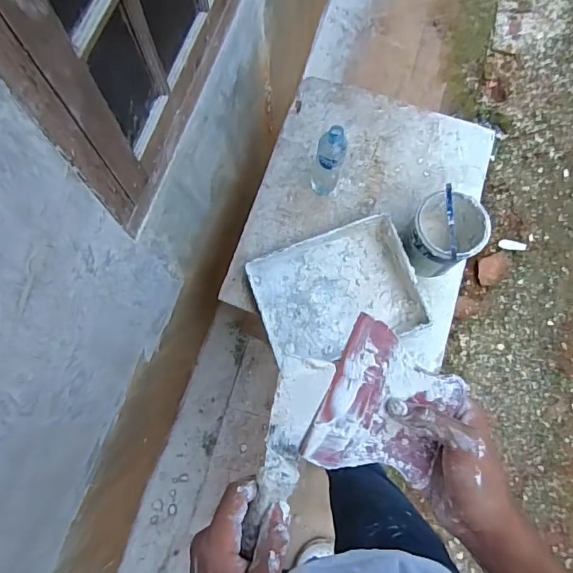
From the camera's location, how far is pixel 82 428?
2.673 feet

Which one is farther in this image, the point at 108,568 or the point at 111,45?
the point at 108,568

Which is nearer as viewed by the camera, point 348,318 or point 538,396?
point 348,318

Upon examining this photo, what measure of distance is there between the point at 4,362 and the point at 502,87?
2.210 meters

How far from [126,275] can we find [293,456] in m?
0.595

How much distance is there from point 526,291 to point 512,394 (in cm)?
40.1

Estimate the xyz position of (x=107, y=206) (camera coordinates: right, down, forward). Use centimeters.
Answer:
(-28.8, -12.9, 71.7)

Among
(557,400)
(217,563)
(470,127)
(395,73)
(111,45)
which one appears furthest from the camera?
(395,73)

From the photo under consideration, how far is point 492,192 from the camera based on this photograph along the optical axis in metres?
1.873

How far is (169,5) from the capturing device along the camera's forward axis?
2.445 feet

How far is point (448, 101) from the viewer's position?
1897mm

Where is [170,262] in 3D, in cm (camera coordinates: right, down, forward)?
(-26.4, -5.5, 101.0)

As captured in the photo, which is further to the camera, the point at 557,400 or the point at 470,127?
the point at 557,400

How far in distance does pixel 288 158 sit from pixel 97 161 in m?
0.588

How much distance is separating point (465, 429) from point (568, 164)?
78.52 inches

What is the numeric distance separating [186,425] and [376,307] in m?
0.790

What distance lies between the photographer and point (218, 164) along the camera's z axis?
1.147 m

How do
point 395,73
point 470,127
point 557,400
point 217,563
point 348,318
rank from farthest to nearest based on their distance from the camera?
point 395,73 → point 557,400 → point 470,127 → point 348,318 → point 217,563

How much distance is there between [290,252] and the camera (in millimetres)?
1033

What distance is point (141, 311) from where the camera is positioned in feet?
3.092

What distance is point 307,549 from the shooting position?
1.378m

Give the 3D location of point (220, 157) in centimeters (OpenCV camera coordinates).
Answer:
(-17.0, -33.0, 114.1)

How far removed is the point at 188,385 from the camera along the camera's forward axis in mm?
1471
